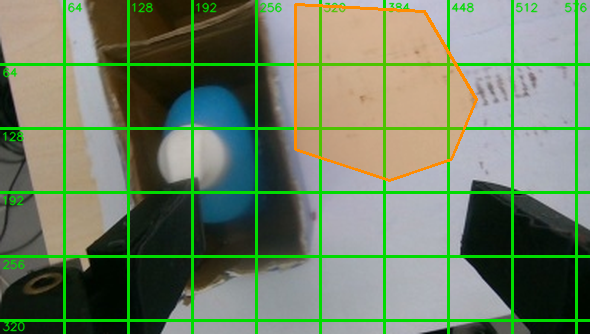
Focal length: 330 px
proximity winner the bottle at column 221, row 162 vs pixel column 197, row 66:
The bottle at column 221, row 162.
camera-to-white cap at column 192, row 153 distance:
155 millimetres.
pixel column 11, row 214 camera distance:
1059 millimetres.
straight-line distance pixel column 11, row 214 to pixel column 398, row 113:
1257 millimetres.
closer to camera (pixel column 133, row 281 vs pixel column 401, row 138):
Pixel column 133, row 281.
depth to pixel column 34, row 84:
388 millimetres.
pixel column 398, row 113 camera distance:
352 millimetres.
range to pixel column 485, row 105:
349 millimetres.
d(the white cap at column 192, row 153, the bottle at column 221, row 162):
15 millimetres.
